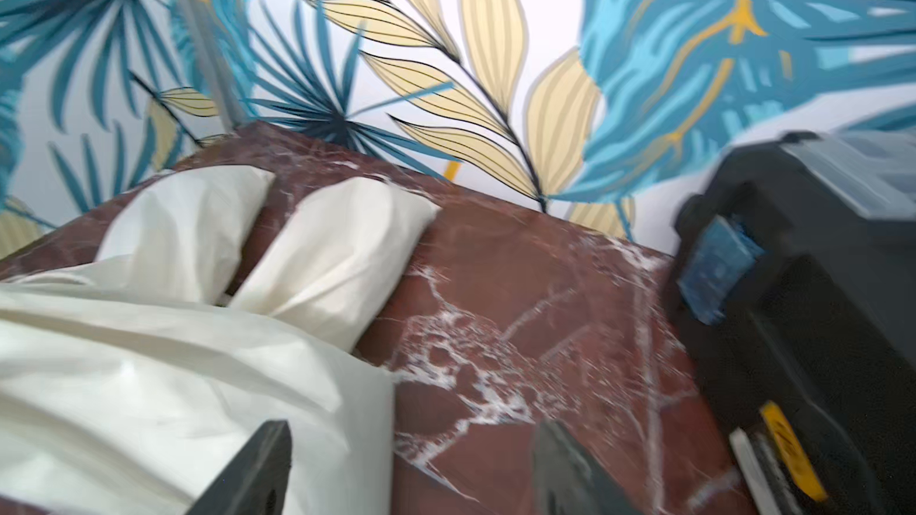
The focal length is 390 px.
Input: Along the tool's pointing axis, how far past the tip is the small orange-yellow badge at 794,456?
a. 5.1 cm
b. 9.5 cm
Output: b
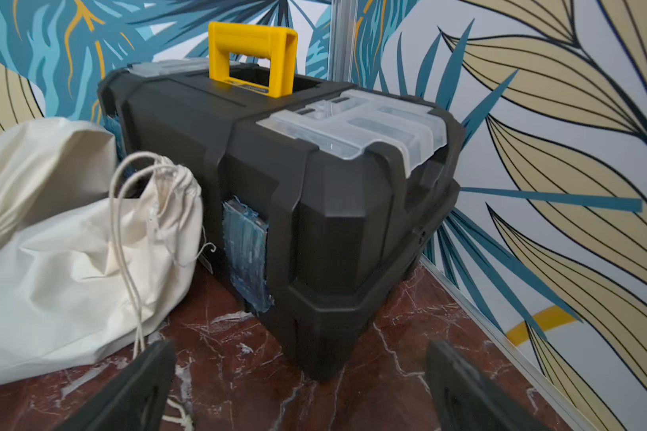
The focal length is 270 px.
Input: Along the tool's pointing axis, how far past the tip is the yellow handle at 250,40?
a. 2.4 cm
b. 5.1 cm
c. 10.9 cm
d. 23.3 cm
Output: d
